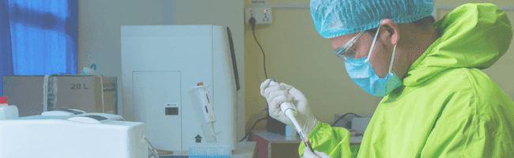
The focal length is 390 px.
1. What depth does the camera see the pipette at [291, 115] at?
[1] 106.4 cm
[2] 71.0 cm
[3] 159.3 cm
1
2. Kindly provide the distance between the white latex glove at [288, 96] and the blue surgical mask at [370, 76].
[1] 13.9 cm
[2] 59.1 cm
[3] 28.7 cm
3
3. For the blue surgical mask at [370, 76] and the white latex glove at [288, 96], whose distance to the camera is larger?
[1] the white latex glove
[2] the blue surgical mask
1
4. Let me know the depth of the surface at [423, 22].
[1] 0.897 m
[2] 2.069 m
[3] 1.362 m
1
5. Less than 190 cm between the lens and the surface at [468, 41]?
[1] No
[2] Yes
2
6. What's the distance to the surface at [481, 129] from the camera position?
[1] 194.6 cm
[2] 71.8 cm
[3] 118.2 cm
2
